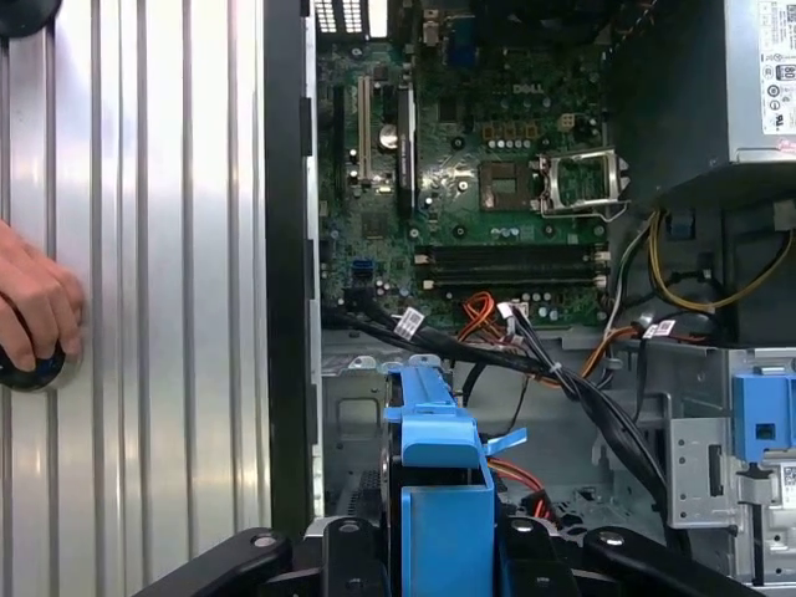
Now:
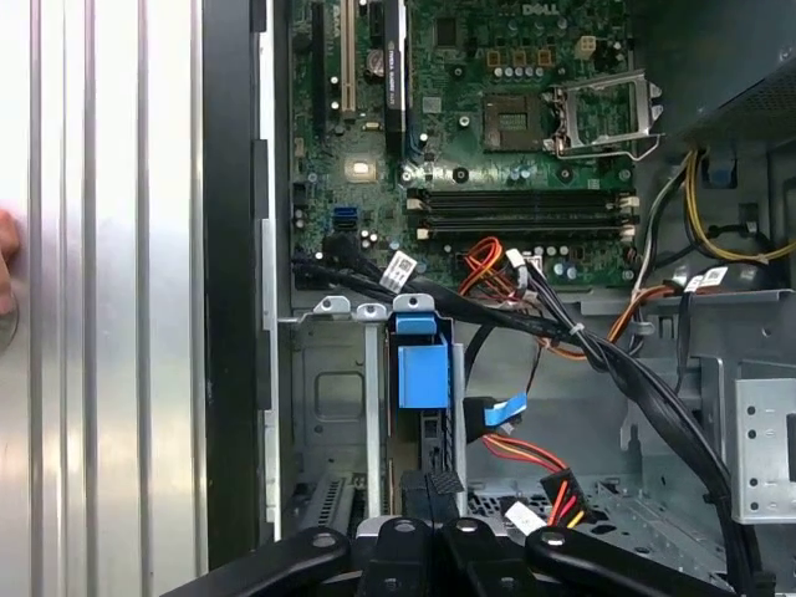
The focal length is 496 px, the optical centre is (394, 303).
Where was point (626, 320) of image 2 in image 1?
[598, 356]
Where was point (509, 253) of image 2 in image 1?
[500, 306]
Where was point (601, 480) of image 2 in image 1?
[578, 489]
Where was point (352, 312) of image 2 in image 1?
[377, 368]
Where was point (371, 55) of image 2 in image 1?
[384, 129]
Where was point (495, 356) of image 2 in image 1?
[488, 382]
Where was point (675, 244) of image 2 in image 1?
[642, 289]
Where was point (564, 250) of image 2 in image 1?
[547, 296]
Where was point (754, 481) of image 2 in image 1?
[683, 496]
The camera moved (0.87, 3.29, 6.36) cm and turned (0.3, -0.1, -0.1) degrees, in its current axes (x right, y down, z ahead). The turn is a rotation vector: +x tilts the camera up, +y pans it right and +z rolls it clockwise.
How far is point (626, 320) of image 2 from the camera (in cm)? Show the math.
In image 1: (598, 356)
Lens distortion: small
With the camera's turn undone = (598, 356) rotated by (-0.3, 0.1, 0.1) degrees = (599, 359)
Disparity in y = 359 - 320 = 39 px
Pixels from centre = 359 - 303 = 56 px
Depth = (focal length * move down - pixels from centre * move ahead) / disparity = (496 * 3.29 - 56 * 6.36) / 39 = (1631.84 - 356.16) / 39 = 1275.68 / 39 = 32.7 cm
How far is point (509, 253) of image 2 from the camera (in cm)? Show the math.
In image 1: (500, 306)
Lens distortion: small
With the camera's turn undone = (500, 306) rotated by (-0.3, 0.1, 0.1) degrees = (501, 309)
Disparity in y = 309 - 253 = 56 px
Pixels from centre = 309 - 303 = 6 px
Depth = (focal length * move down - pixels from centre * move ahead) / disparity = (496 * 3.29 - 6 * 6.36) / 56 = (1631.84 - 38.16) / 56 = 1593.68 / 56 = 28.5 cm
